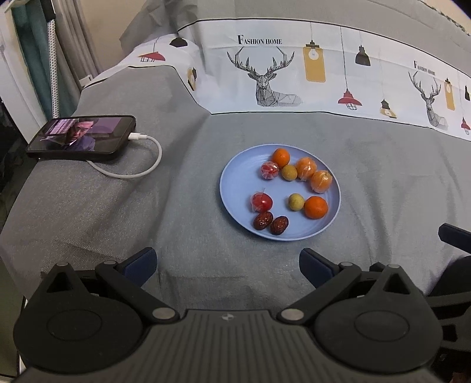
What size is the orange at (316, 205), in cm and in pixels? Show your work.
Real size ≈ 3.5 cm
Edge pixels: (316, 196), (316, 219)
Apparent size = 219 − 196 = 23 px
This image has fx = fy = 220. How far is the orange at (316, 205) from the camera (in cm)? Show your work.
Depth = focal length × real size / apparent size = 220 × 3.5 / 23 = 33.5 cm
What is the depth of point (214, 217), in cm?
32.7
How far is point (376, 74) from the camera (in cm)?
48.6
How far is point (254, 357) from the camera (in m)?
0.043
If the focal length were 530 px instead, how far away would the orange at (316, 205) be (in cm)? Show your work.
Depth = focal length × real size / apparent size = 530 × 3.5 / 23 = 80.7 cm
